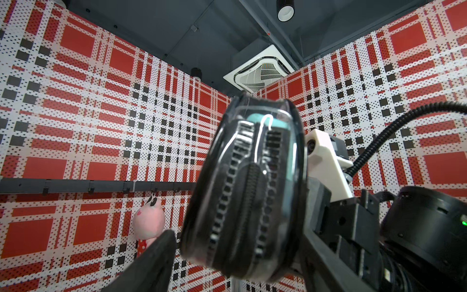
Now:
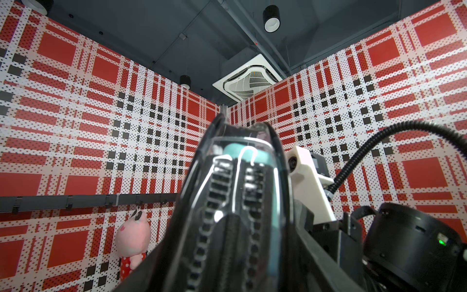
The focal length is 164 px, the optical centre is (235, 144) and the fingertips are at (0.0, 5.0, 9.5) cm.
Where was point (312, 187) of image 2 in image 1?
[330, 168]
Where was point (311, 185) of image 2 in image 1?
[329, 166]
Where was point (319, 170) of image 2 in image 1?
[338, 152]
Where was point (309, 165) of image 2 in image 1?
[328, 147]
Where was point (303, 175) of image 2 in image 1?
[321, 157]
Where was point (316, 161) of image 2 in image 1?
[335, 144]
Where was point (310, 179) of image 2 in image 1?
[329, 160]
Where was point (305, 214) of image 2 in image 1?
[322, 191]
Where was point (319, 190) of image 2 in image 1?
[337, 171]
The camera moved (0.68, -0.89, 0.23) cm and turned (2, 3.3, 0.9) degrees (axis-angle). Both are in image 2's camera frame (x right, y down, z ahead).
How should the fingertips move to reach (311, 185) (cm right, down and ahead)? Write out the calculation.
Match in image 1: (329, 166)
Lens distortion: small, but non-square pixels can throw off triangulation
Depth ≈ 17.1 cm
Right of the camera ≈ 7.8 cm
Down from the camera ≈ 4.0 cm
From the fingertips = (right, down, depth) - fingertips = (7.8, 4.0, 17.1) - (0.0, 5.0, 9.5) = (7.8, -1.0, 7.6) cm
If I closed now, would that point be between the fingertips? no
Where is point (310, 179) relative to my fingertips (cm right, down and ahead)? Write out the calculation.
Match in image 1: (329, 160)
Lens distortion: small, but non-square pixels can throw off triangulation
Depth ≈ 17.3 cm
Right of the camera ≈ 7.9 cm
Down from the camera ≈ 3.4 cm
From the fingertips = (right, down, depth) - fingertips = (7.9, 3.4, 17.3) - (0.0, 5.0, 9.5) = (7.9, -1.6, 7.8) cm
If I closed now, would that point be between the fingertips? no
